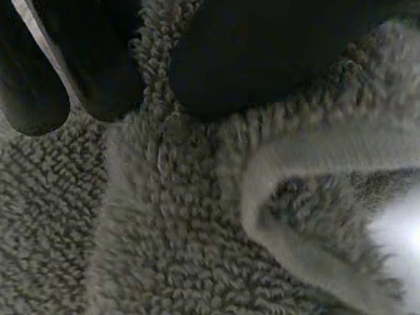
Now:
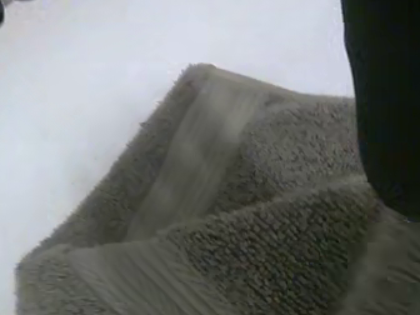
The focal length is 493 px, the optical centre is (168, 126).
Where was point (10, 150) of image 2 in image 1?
out of view
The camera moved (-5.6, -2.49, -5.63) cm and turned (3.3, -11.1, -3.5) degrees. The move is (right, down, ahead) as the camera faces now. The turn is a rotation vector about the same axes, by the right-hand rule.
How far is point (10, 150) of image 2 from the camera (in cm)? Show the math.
Match in image 1: out of view, so can't triangulate
Depth: about 41.9 cm
